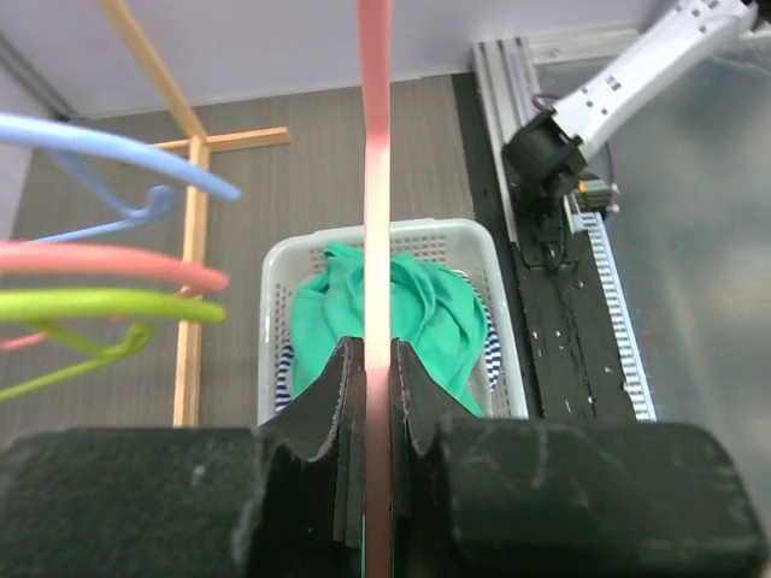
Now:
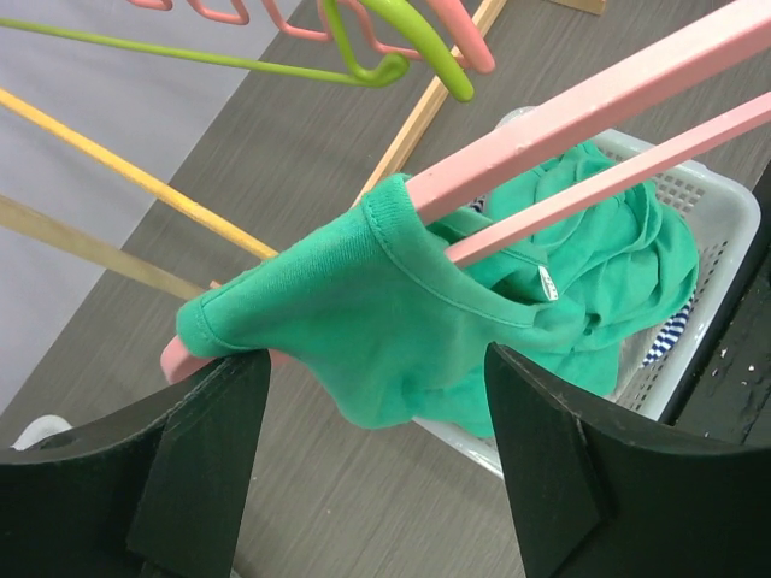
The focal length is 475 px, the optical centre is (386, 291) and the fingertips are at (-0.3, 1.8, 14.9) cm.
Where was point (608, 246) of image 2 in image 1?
[410, 329]
